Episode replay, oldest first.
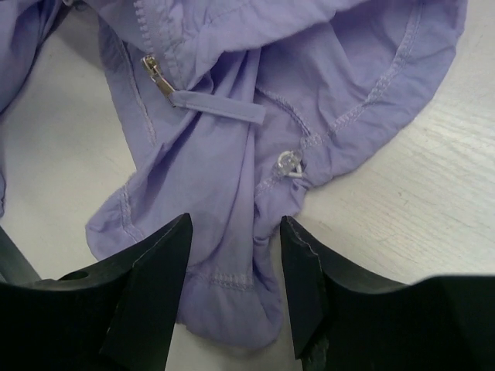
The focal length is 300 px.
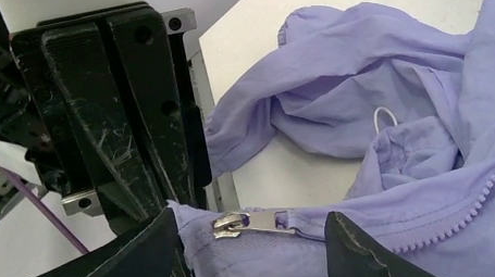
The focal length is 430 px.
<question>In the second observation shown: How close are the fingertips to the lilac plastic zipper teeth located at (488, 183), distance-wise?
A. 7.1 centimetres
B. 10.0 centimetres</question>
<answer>B. 10.0 centimetres</answer>
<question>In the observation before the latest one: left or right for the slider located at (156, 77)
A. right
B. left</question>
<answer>B. left</answer>
